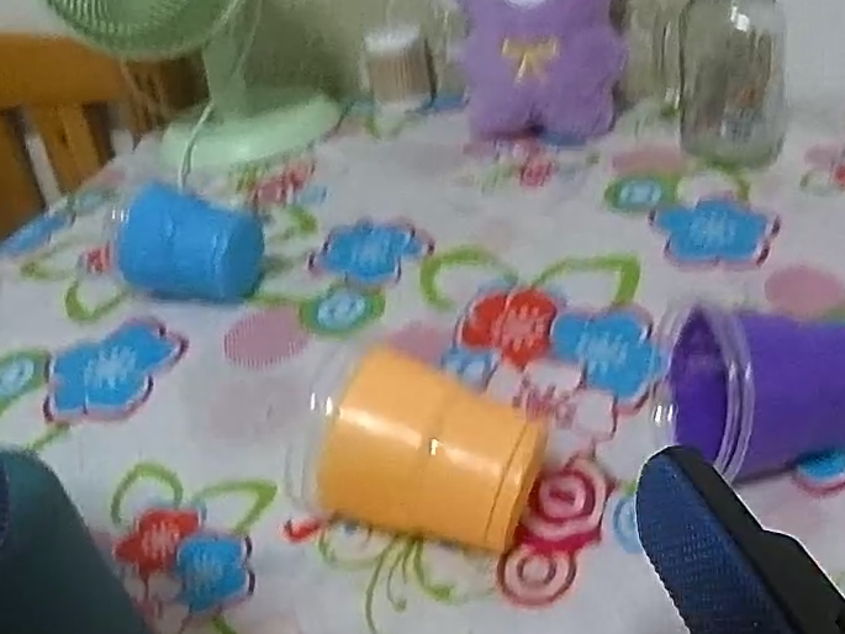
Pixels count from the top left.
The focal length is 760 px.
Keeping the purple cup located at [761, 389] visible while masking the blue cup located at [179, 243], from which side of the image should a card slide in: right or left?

Left.

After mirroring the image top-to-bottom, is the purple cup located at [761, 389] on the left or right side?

Right.

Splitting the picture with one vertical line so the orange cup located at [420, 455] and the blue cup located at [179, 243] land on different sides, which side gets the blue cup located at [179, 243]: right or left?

Left.

